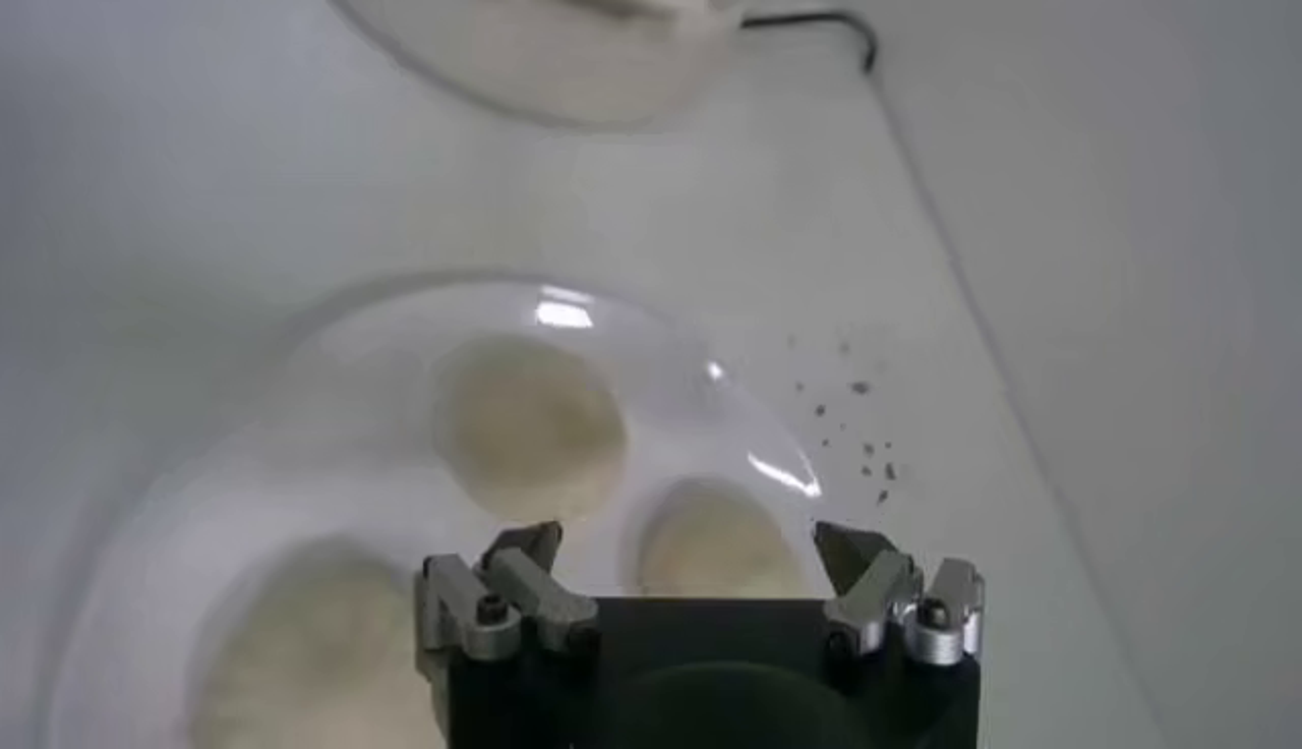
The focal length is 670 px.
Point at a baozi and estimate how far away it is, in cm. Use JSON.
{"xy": [529, 422], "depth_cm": 30.6}
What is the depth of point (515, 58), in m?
0.360
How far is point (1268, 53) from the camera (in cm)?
35.8
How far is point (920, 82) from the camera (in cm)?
54.9
